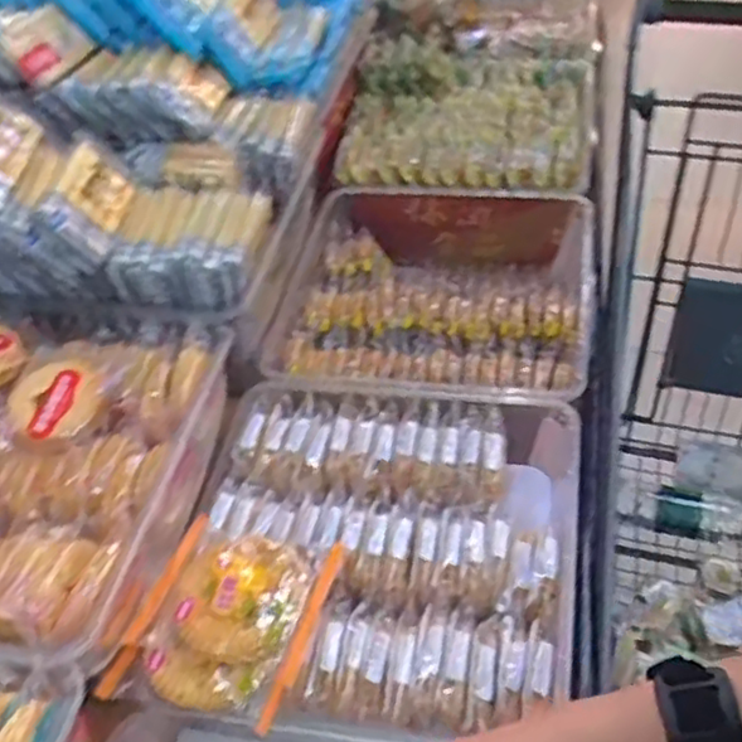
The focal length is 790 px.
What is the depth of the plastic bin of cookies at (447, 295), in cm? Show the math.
Edge pixels: (286, 289), (593, 313)
Real span: about 34.2 cm
Span in pixels = sqrt((593 - 286)^2 + (313 - 289)^2) = 308 px
Distance from the camera = focal length * real span / span in pixels = 790 * 34.2 / 308 = 87.7 cm
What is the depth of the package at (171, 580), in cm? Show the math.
Edge pixels: (337, 541), (262, 736)
Real span: about 15.0 cm
Span in pixels = sqrt((337 - 262)^2 + (736 - 541)^2) = 209 px
Distance from the camera = focal length * real span / span in pixels = 790 * 15.0 / 209 = 56.7 cm
